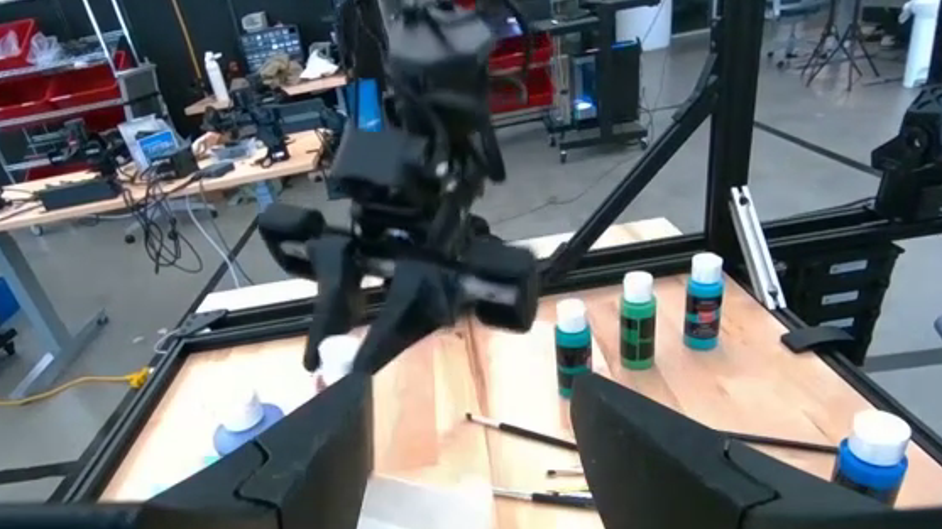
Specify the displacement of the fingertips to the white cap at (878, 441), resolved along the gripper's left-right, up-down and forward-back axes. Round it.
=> Should be 26 cm to the right, 13 cm down and 18 cm forward.
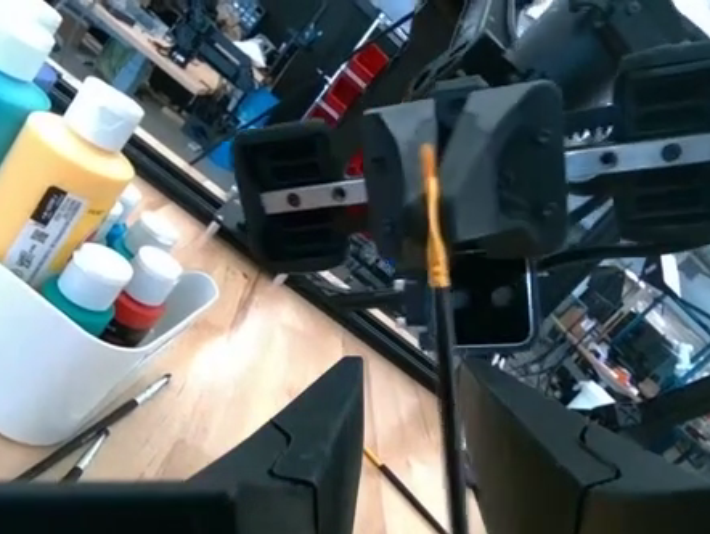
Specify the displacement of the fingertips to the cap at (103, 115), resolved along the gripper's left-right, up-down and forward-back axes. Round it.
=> Should be 13 cm to the left, 5 cm up and 15 cm forward.
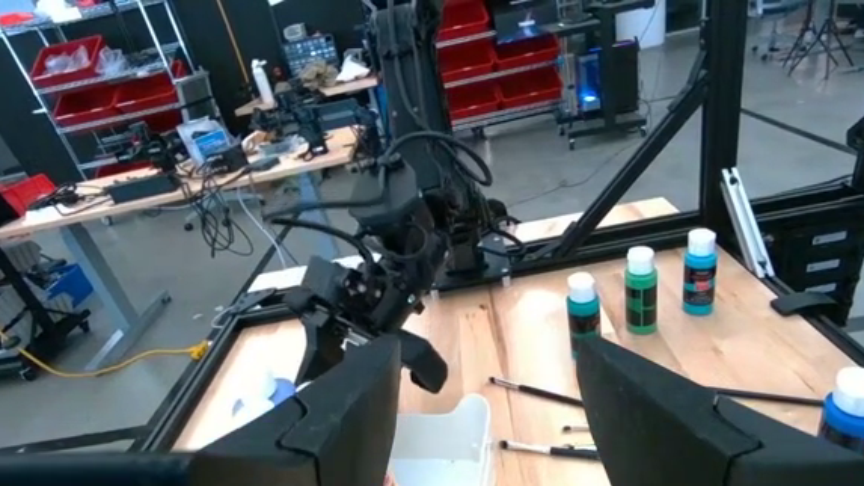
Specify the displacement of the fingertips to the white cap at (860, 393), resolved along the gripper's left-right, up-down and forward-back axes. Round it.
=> Should be 26 cm to the right, 13 cm down and 18 cm forward.
